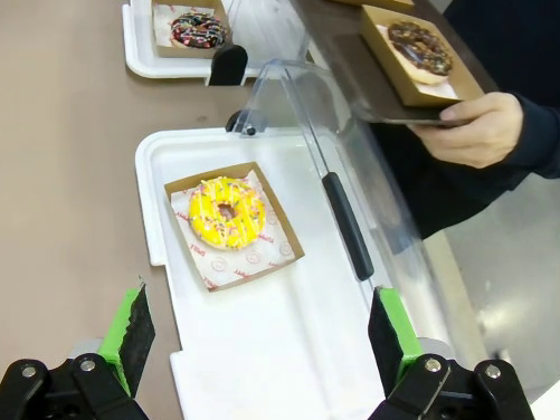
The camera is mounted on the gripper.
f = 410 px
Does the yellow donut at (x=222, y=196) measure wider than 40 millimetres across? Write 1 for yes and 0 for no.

1

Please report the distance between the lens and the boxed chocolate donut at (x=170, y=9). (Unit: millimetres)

673 millimetres

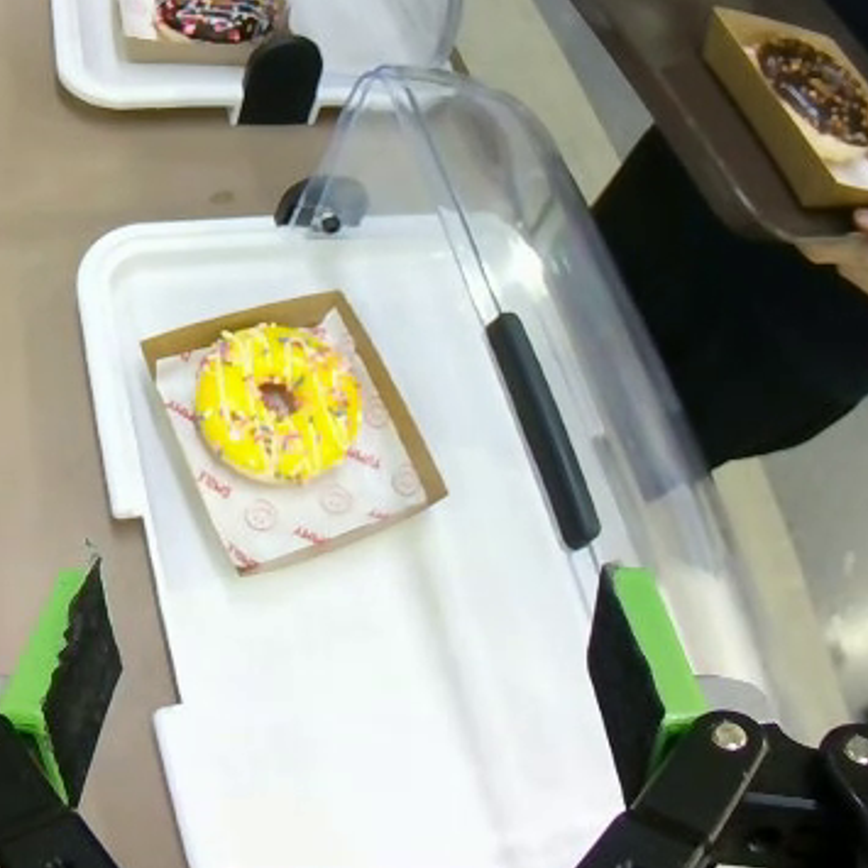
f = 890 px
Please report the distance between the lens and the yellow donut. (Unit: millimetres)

486 millimetres

